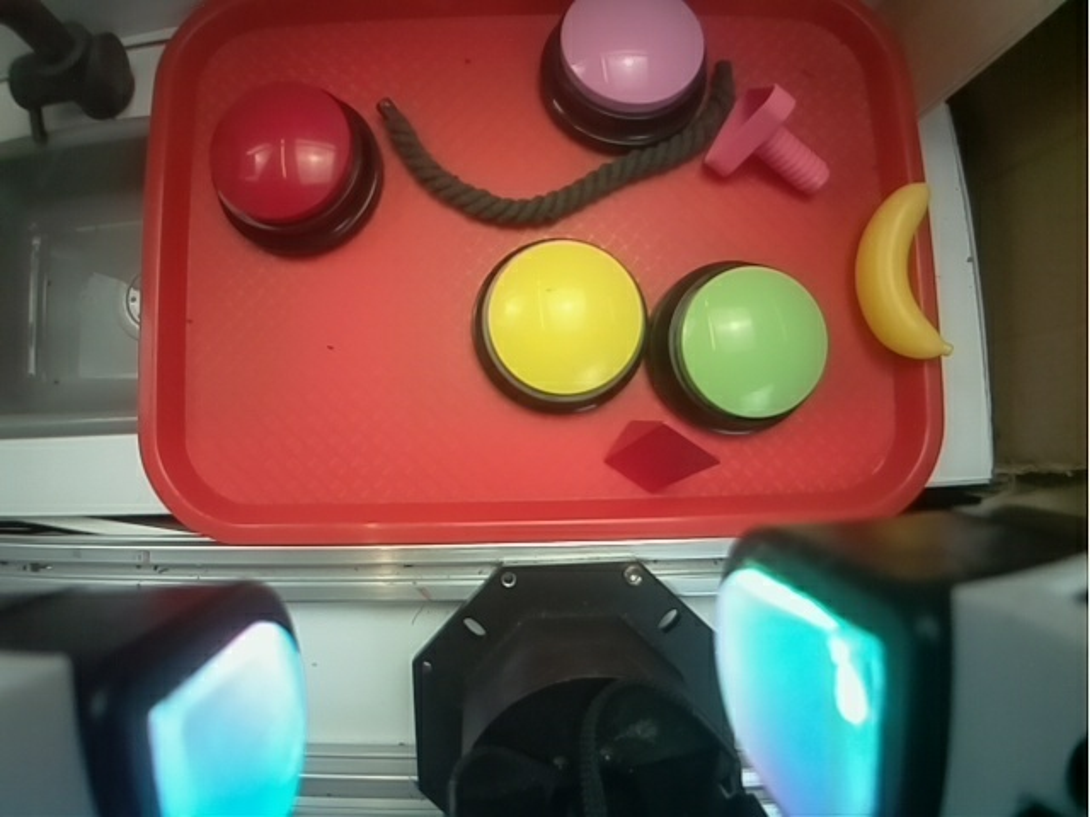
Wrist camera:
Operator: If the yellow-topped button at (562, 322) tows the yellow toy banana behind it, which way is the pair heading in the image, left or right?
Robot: Left.
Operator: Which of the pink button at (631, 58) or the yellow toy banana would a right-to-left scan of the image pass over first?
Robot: The yellow toy banana.
